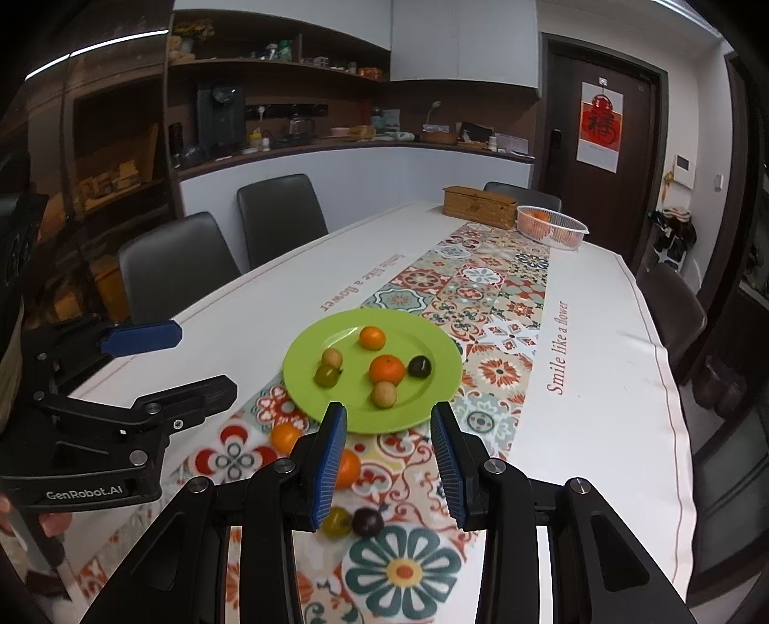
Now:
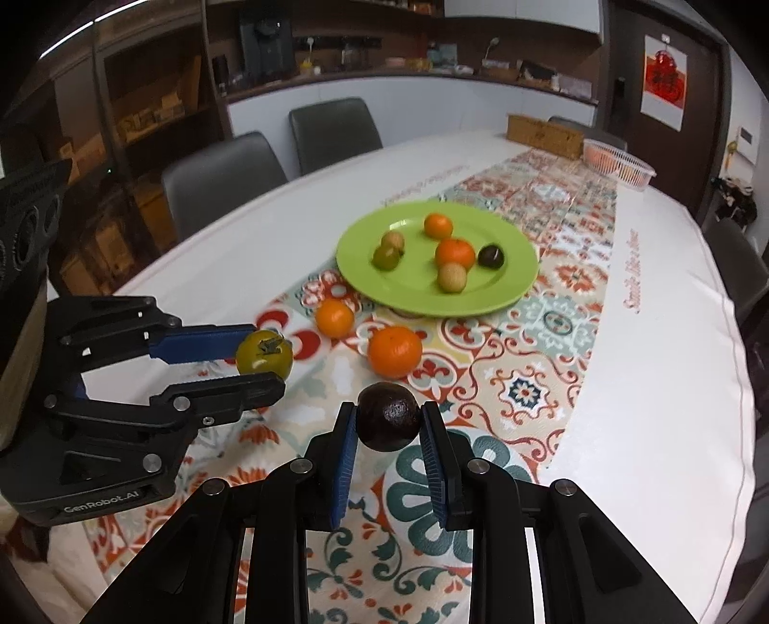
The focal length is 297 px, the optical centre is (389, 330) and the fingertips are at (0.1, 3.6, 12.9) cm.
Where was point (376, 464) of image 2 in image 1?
[334, 554]
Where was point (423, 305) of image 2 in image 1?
[359, 422]
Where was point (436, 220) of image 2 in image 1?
[370, 333]
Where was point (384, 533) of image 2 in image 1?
[347, 603]
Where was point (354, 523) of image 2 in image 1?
[324, 598]
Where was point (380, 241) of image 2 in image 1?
[321, 357]
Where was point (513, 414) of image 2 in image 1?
[440, 508]
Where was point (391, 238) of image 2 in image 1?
[330, 356]
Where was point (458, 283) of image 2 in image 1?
[389, 400]
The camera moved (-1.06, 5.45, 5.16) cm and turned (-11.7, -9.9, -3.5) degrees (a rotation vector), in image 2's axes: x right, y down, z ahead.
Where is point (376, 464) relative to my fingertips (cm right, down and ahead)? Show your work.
Match in image 1: (334, 554)
Lens distortion: too large to triangulate
Estimated depth ≈ 18.1 cm
Right of the camera ≈ -0.9 cm
Down from the camera ≈ 8.8 cm
Offset = (right, down, depth) − fingertips = (-0.9, 8.8, 18.1) − (0.1, 3.6, 12.9) = (-1.0, 5.2, 5.2) cm
If I closed now, would that point be between the fingertips? no
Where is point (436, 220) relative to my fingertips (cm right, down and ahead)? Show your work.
Match in image 1: (370, 333)
Lens distortion: too large to triangulate
Estimated depth ≈ 32.8 cm
Right of the camera ≈ 5.5 cm
Down from the camera ≈ -12.9 cm
Offset = (right, down, depth) − fingertips = (5.5, -12.9, 32.8) − (0.1, 3.6, 12.9) = (5.4, -16.5, 19.9) cm
If I closed now, would that point be between the fingertips? no
